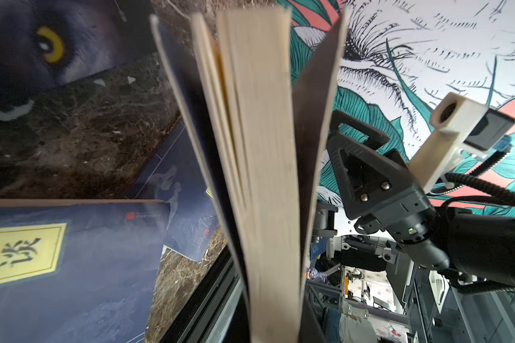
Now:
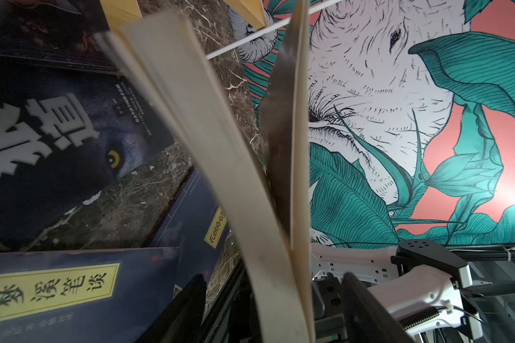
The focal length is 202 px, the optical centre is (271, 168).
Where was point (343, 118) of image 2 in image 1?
[395, 60]
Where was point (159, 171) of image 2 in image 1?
[144, 89]
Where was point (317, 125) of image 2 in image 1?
[358, 66]
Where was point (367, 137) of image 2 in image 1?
[419, 89]
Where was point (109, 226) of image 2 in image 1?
[55, 161]
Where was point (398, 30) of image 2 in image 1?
out of view
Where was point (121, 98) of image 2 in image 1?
out of view
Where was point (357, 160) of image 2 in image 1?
[398, 118]
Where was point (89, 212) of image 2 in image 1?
[10, 135]
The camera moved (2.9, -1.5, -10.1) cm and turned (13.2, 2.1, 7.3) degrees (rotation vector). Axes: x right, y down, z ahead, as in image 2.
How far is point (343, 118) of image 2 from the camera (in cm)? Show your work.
Same point in image 1: (395, 60)
Lens distortion: small, but non-square pixels can throw off triangulation
Depth ≈ 70.5 cm
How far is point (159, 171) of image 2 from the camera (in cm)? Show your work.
Same point in image 1: (144, 89)
Lens distortion: small
Without the rotation = (144, 89) rotated by (-13.2, -2.1, -7.3) degrees = (134, 154)
Parallax in x = 134 − 159 = -25 px
Pixels from centre = 134 − 271 = -137 px
Depth = (focal length × move right − pixels from centre × move ahead) ÷ parallax = (202 × 2.9 − (-137) × (-10.1)) ÷ (-25) = (585.8 − 1383.7) ÷ (-25) = -797.9 ÷ (-25) = 31.9 cm
